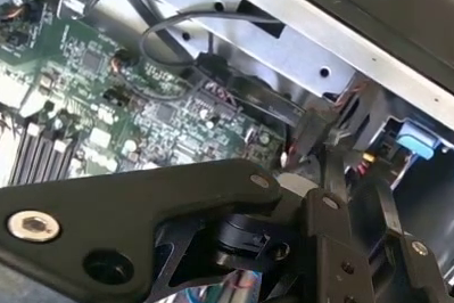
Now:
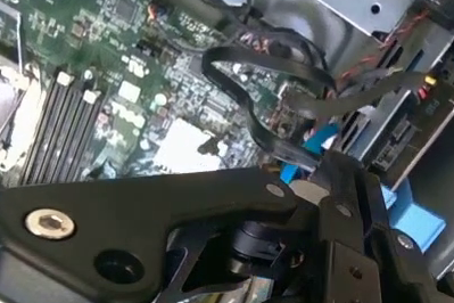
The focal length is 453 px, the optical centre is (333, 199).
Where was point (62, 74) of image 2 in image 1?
[31, 125]
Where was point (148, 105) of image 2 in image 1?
[119, 150]
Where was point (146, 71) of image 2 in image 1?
[115, 118]
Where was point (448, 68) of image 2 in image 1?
[388, 143]
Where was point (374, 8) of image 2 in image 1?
[324, 71]
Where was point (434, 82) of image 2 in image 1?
[372, 159]
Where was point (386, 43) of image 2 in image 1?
[339, 102]
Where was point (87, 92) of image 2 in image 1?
[57, 142]
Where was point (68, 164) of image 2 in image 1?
hidden
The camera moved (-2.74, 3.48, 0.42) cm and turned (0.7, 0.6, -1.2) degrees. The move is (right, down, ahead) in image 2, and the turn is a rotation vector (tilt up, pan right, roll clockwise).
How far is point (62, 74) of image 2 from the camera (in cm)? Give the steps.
Same point in image 1: (31, 125)
Lens distortion: small
With the camera's turn undone = (31, 125) rotated by (-0.7, -0.6, 1.2) degrees = (26, 124)
Disparity in y = 124 − 74 = 50 px
Pixels from centre = 124 − 199 = -75 px
Depth = (focal length × move down − pixels from centre × move ahead) / disparity = (453 × 3.48 − (-75) × 0.42) / 50 = (1576.44 − (-31.5)) / 50 = 1607.94 / 50 = 32.2 cm
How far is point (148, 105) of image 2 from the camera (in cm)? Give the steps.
Same point in image 1: (119, 150)
Lens distortion: small
With the camera's turn undone = (119, 150) rotated by (-0.7, -0.6, 1.2) degrees = (114, 151)
Disparity in y = 151 − 105 = 46 px
Pixels from centre = 151 − 199 = -48 px
Depth = (focal length × move down − pixels from centre × move ahead) / disparity = (453 × 3.48 − (-48) × 0.42) / 46 = (1576.44 − (-20.16)) / 46 = 1596.6 / 46 = 34.7 cm
